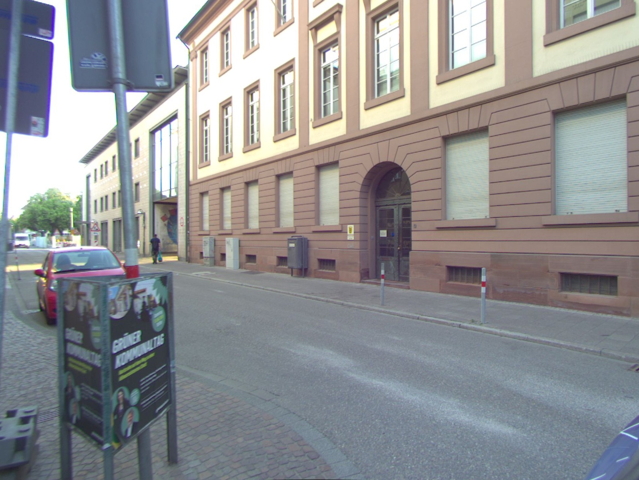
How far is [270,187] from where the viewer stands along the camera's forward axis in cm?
1714

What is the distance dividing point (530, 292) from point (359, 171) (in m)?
6.26

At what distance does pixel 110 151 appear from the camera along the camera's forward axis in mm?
40970

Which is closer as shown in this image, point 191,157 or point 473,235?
point 473,235

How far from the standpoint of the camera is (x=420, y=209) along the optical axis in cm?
1119

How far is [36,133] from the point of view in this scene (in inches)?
103

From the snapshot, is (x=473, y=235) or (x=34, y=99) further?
(x=473, y=235)

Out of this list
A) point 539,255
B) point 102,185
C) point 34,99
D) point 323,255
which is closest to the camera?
point 34,99

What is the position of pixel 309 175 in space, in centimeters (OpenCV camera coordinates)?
(-38, -237, 1502)

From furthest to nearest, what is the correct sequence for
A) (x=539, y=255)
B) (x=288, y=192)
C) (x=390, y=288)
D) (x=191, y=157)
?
(x=191, y=157), (x=288, y=192), (x=390, y=288), (x=539, y=255)

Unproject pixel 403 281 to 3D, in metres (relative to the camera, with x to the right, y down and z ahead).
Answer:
(2.54, 1.19, 11.96)

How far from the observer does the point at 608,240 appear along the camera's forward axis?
783cm

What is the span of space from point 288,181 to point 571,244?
10.8m

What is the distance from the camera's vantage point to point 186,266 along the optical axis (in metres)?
21.1

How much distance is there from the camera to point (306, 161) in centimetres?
1516

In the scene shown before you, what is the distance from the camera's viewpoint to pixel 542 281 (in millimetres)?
8703

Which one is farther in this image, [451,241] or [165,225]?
[165,225]

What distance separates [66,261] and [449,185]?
31.7 ft

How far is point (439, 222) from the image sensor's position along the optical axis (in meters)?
10.7

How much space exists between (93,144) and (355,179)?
41.5 metres

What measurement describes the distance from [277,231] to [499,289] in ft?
31.6

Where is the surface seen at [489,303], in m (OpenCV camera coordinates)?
(3.76, 1.36, 8.84)

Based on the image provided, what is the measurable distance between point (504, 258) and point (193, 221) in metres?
18.9
